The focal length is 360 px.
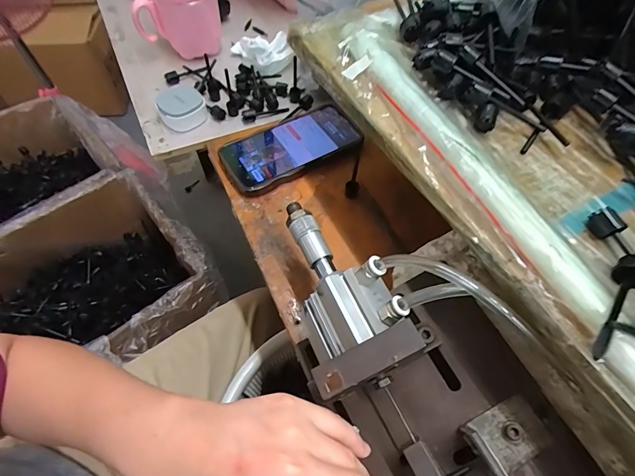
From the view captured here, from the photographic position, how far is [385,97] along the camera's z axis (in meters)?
0.281

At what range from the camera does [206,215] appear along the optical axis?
1298 millimetres

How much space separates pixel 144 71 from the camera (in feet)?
1.688

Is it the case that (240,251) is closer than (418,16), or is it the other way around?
(418,16)

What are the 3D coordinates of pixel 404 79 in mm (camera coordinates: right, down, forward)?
(67, -123, 275)

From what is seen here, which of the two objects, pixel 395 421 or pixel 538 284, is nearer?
pixel 538 284

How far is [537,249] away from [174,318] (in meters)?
0.575

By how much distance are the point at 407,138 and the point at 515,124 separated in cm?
9.0

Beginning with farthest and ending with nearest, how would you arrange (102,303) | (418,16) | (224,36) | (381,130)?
1. (102,303)
2. (224,36)
3. (418,16)
4. (381,130)

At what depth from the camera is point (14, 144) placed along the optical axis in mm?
877

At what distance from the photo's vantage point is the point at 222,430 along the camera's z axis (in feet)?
0.639

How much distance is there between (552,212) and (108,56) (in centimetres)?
138.1

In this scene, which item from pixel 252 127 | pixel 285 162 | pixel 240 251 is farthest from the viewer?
pixel 240 251

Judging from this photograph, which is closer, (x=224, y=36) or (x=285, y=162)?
(x=285, y=162)

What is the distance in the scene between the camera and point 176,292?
610mm

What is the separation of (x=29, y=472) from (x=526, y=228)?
1.491ft

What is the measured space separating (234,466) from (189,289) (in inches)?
18.48

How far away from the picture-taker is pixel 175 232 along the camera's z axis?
0.669 meters

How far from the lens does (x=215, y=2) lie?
1.497 ft

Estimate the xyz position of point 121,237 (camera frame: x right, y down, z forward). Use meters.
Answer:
(-0.447, -0.002, 0.813)

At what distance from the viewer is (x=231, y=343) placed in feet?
1.621

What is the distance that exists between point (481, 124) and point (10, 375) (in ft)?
1.263

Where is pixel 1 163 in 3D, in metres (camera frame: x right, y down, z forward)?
(-0.738, -0.174, 0.832)
